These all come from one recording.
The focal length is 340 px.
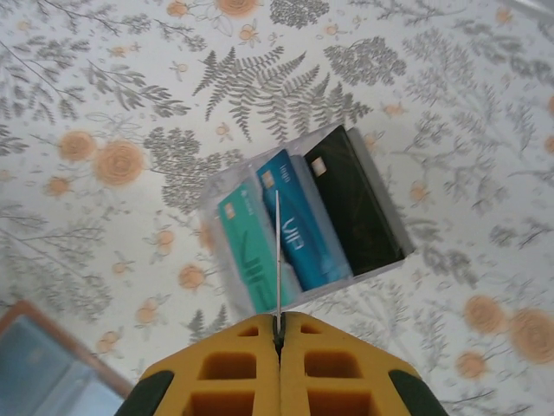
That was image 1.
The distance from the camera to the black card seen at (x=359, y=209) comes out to 21.5 cm.
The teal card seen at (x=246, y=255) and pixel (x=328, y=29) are 23.0 cm apart.
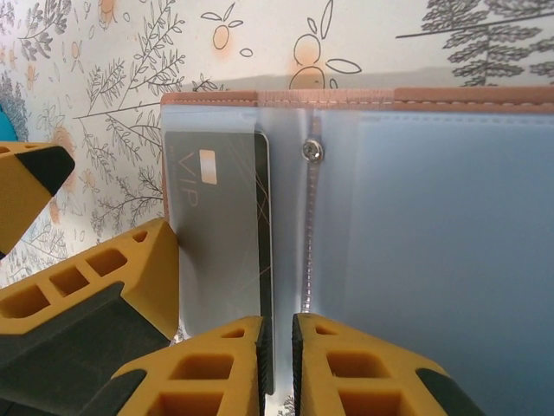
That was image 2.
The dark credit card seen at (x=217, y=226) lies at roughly 12.2 cm from the camera.
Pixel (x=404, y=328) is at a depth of 9.2 cm.
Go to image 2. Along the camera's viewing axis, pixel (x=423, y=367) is 6.4 cm out.
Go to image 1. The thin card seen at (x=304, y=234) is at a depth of 22.4 cm.
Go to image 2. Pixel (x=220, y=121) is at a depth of 11.4 cm.
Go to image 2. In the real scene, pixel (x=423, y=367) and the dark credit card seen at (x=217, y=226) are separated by 8.0 cm, point to point.
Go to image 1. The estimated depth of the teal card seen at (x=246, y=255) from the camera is 24.1 cm.
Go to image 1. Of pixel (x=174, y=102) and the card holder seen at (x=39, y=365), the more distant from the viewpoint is pixel (x=174, y=102).
